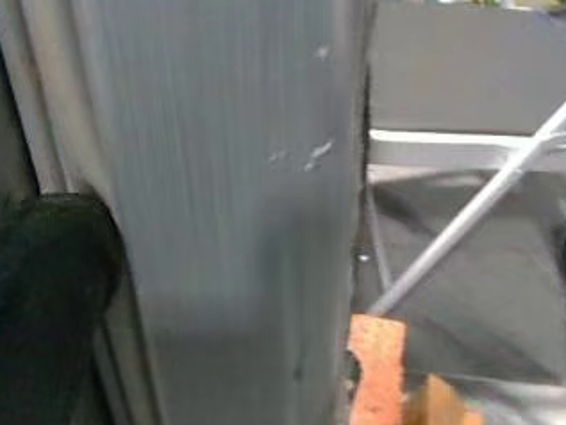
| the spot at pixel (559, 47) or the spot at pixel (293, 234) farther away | The spot at pixel (559, 47). |
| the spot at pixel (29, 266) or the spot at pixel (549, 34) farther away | The spot at pixel (549, 34). |
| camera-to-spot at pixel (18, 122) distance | 9.2 cm. |
